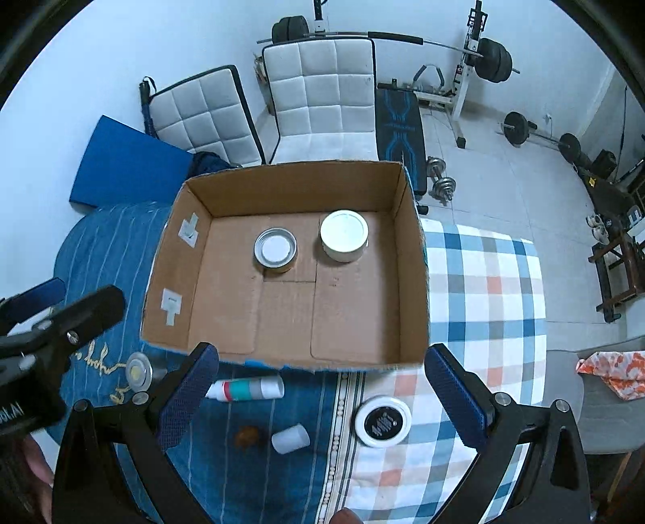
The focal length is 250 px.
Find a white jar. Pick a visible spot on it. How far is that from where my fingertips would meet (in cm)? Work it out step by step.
Where the fingertips would meet: at (322, 342), depth ≈ 12.9 cm
White jar: at (343, 234), depth ≈ 33.3 cm
Forward = object depth − fingertip depth = 33.3 − 12.9 = 20.4 cm
Right of the fingertips ≈ 3.0 cm
Down from the fingertips ≈ -9.0 cm
Straight-line distance = √(forward² + right² + down²) = √(20.4² + 3.0² + (-9.0)²) = 22.5 cm
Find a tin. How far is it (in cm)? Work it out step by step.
Position in the image: (275, 250)
Opposite edges: (254, 247), (296, 250)
Size in the image = √((296 − 254)² + (250 − 247)²) = 42 px
Physical size ≈ 6.4 cm
Depth = focal length × physical size ÷ size in the image = 250 × 6.4 ÷ 42 = 38.1 cm
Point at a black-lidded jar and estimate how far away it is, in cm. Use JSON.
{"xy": [383, 421], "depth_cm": 26.4}
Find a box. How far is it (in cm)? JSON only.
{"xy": [411, 278], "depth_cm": 28.3}
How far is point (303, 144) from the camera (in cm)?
88.7
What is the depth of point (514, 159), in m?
1.301
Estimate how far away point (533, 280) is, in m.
0.317
